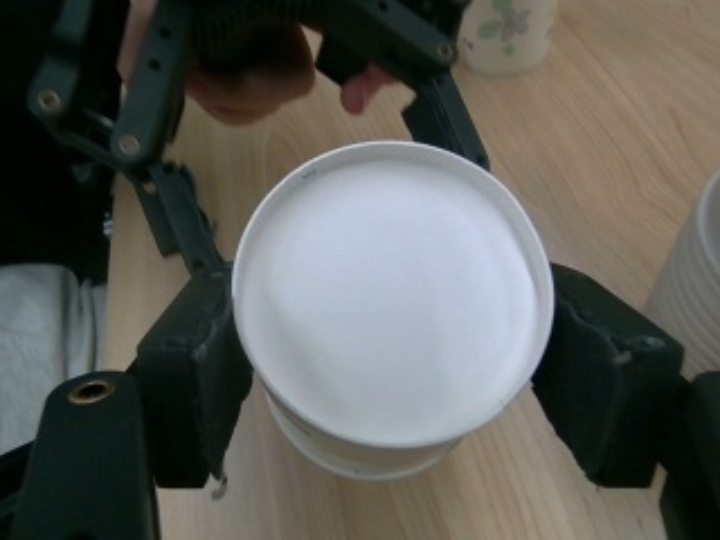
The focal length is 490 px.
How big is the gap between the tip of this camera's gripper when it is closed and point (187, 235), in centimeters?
5.6

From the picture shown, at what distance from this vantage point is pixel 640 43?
0.32 meters

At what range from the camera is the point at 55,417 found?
6.1cm

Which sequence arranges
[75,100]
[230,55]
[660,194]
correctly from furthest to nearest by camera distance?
1. [660,194]
2. [230,55]
3. [75,100]

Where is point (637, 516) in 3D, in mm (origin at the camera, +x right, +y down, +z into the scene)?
(101, 89, 179)

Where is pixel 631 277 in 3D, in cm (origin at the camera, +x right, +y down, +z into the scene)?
(12.6, 0.4, 23.0)

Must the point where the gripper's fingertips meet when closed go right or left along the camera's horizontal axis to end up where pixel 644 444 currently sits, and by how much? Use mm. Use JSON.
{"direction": "right", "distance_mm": 37}

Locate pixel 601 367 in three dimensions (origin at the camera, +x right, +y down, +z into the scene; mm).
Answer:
(36, 15, 73)

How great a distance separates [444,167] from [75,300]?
0.31m

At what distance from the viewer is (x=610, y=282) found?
231 millimetres

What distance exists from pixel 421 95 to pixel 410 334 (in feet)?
0.34

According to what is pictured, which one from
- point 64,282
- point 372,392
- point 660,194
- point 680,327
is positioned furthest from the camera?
point 64,282

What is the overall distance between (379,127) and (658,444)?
283 mm

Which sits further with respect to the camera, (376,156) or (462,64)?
(462,64)

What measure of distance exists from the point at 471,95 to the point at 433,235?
266 millimetres

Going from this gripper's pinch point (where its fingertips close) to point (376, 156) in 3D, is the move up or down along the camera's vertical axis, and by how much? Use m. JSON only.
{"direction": "up", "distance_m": 0.028}

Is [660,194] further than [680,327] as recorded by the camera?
Yes

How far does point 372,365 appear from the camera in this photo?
0.260 ft

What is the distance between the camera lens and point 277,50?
0.611 ft

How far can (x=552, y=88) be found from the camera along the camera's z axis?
0.31 m

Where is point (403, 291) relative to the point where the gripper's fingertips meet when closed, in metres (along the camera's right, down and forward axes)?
(0.002, -0.003, -0.029)

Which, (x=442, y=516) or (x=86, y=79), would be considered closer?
(x=86, y=79)

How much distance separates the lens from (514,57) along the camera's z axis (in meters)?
0.31

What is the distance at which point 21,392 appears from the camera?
0.783ft

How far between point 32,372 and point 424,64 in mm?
243

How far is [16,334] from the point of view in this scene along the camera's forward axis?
262 millimetres

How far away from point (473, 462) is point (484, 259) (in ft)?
0.47
